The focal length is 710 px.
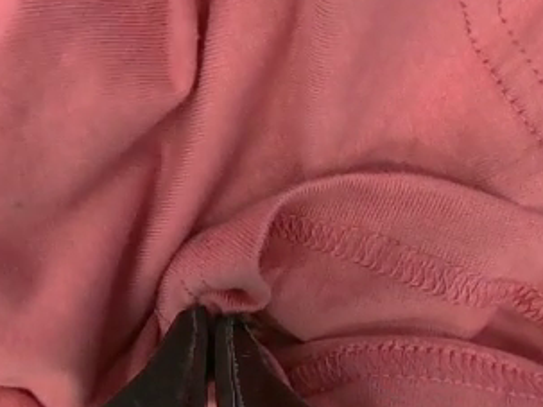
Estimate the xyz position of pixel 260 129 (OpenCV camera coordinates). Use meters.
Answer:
(-0.002, -0.015, 0.143)

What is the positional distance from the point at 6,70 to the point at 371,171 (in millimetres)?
73

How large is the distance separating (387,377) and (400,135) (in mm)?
50

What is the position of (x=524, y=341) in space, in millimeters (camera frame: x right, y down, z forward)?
(55, 30, 156)

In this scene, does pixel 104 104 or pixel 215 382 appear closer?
pixel 215 382

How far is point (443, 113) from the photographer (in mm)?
141

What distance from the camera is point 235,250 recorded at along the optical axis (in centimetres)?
13.9

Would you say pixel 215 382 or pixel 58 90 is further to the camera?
pixel 58 90

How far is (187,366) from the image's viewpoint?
107 millimetres

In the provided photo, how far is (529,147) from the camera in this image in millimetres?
141

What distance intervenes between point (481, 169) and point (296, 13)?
0.157 feet

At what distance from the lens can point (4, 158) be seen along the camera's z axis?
131 millimetres

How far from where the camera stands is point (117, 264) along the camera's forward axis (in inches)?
5.70

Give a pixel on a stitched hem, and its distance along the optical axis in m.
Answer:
(438, 277), 0.149 m

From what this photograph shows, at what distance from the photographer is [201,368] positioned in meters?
0.109

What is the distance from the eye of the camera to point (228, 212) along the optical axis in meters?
0.148

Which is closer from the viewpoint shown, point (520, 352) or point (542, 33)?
point (542, 33)

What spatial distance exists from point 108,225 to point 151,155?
0.055 ft
